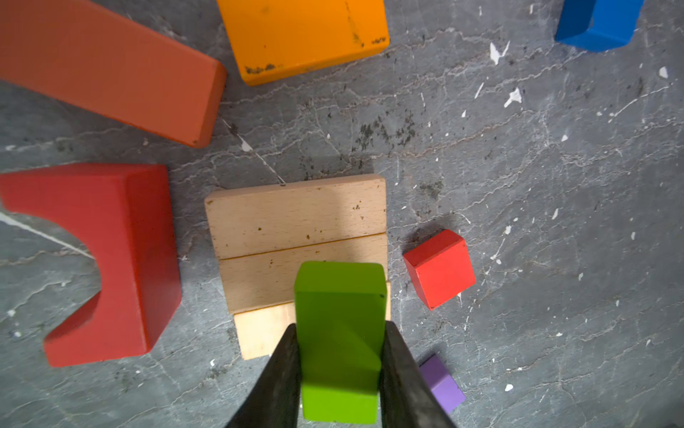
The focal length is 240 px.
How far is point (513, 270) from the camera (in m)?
0.159
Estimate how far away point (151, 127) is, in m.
0.081
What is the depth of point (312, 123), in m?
0.108
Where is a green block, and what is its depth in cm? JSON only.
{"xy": [340, 291], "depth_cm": 7.5}
